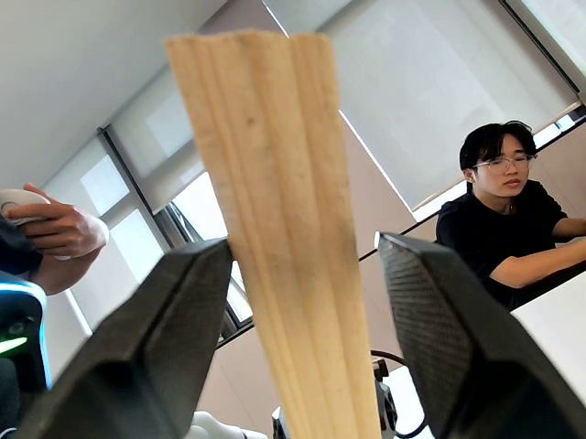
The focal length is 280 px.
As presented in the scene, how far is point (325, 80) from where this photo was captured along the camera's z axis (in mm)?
81

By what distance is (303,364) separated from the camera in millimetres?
105

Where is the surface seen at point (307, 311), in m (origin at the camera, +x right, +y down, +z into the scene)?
(0.003, 0.028, 0.097)

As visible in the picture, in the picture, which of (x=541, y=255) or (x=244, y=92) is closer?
(x=244, y=92)

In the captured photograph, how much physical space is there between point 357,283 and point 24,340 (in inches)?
8.97

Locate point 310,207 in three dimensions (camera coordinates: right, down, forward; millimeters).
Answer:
(4, -8, 88)

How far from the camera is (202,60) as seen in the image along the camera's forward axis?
0.247ft

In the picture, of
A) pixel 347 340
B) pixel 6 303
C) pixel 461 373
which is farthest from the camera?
pixel 6 303

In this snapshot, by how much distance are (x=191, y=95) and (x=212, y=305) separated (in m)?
0.060

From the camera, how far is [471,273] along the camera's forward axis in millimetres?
66

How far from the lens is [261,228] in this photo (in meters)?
0.088

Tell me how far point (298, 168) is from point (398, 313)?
0.053 metres

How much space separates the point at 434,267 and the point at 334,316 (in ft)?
0.147

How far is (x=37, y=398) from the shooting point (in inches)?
7.55

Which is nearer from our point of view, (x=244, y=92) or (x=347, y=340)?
(x=244, y=92)

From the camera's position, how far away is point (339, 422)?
0.374 feet

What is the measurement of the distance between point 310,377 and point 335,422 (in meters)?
0.026

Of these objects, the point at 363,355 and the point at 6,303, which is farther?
the point at 6,303

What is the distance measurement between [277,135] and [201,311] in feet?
0.175

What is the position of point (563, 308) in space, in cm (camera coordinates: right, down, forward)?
(57.0, 16.5, 59.2)

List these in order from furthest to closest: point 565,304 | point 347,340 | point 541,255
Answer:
point 541,255 > point 565,304 > point 347,340

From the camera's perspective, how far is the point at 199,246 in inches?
3.17

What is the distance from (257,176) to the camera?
0.083 m
